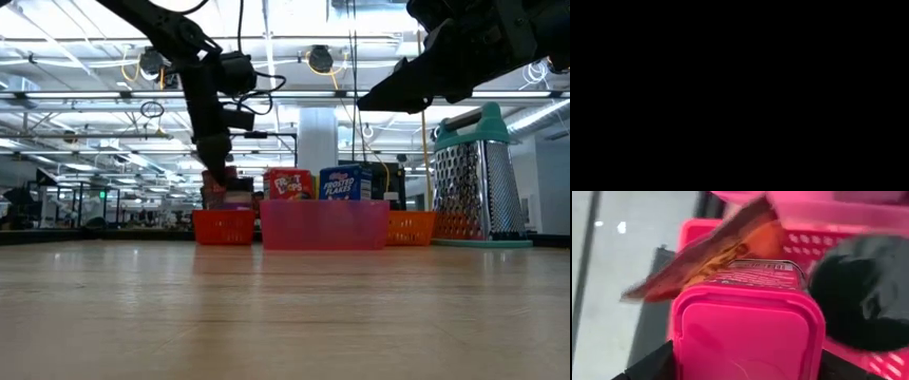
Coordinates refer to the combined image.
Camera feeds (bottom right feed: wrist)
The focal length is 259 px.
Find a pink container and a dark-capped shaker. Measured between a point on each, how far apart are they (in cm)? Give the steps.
Pink container: pixel (743, 357), depth ≈ 8.0 cm
Dark-capped shaker: pixel (877, 293), depth ≈ 8.7 cm
Offset across the image ≈ 5.1 cm
Depth offset = 8.7 − 8.0 = 0.7 cm
Distance = √(offset across the image² + depth offset²) = √(5.1² + 0.7²) = 5.1 cm
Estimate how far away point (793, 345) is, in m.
0.075
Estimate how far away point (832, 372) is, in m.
0.076
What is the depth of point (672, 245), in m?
1.232
